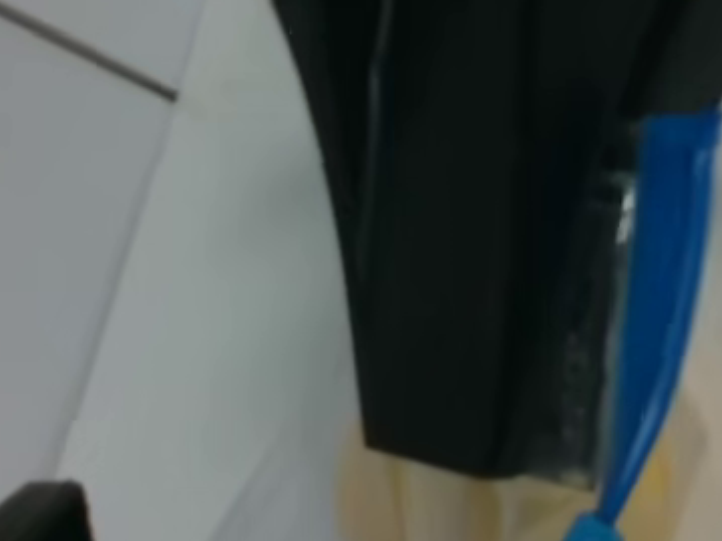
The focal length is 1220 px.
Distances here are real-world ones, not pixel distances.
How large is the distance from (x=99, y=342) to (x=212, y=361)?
0.084 meters

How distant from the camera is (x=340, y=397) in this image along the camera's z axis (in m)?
0.404

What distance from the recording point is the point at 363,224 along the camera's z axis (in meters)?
0.128

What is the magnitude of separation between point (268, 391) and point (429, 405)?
1.036 ft

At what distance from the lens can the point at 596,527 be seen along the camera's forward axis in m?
0.121

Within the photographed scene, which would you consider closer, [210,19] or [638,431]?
[638,431]

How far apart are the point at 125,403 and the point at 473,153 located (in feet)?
1.326

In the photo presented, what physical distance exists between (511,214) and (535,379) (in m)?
0.016

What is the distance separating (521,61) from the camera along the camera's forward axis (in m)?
0.110

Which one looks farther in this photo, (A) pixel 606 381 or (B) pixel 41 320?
(B) pixel 41 320

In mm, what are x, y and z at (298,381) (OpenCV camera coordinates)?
(-21, 38, 422)

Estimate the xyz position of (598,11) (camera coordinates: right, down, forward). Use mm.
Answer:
(22, -24, 110)

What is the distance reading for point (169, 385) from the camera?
1.579 ft

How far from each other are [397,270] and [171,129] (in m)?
0.427

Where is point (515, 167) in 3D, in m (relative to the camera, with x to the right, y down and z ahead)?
(0.014, -0.009, 0.112)

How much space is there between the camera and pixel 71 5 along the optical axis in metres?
0.504

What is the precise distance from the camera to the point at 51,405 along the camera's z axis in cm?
51.5

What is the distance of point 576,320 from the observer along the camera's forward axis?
0.117m

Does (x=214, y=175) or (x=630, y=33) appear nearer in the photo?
(x=630, y=33)

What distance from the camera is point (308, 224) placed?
445 mm

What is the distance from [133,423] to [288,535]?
0.115 metres
